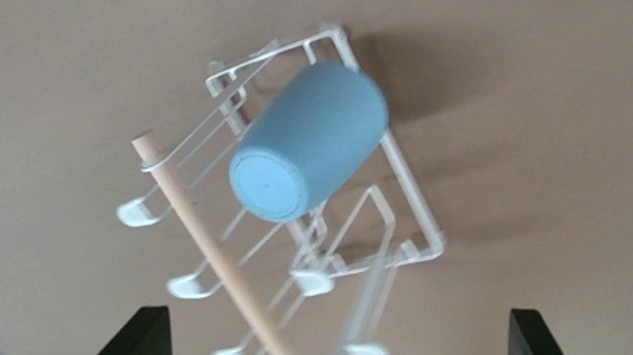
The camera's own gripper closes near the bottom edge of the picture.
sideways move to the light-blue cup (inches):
1.1 left
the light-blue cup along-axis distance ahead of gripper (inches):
6.9
